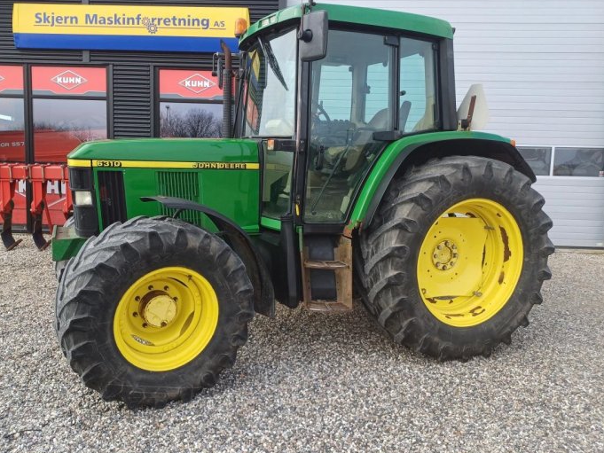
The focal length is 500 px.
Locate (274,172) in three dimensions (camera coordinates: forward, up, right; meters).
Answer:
(3.16, 0.34, -0.18)

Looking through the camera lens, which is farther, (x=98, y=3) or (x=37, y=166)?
(x=98, y=3)

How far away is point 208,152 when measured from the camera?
3.08 m

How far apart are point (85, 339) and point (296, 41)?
2.03 metres

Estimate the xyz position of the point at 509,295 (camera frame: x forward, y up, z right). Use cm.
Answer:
(334, -46, 137)

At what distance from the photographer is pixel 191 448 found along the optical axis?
2174 mm

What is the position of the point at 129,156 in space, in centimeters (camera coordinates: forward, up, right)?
(299, 42, -104)

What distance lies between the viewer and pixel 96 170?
2962 mm

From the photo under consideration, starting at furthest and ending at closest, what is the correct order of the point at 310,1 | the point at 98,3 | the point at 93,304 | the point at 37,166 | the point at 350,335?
the point at 98,3 → the point at 37,166 → the point at 350,335 → the point at 310,1 → the point at 93,304

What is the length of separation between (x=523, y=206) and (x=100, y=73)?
653 centimetres

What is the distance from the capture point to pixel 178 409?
2.48 meters

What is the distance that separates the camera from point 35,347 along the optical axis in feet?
10.6

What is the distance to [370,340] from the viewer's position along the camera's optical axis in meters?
3.50

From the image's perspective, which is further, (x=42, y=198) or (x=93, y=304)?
(x=42, y=198)

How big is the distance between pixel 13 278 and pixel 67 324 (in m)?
3.43

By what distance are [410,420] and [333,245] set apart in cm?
115

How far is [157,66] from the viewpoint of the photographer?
7.46 m

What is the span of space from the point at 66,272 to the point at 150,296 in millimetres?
433

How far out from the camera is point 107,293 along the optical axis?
2357 millimetres

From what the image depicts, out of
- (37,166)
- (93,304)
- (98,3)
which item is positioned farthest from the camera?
(98,3)

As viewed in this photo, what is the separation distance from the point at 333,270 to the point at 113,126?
225 inches

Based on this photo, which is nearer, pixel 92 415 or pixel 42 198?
pixel 92 415

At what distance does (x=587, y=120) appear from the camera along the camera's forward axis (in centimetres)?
763
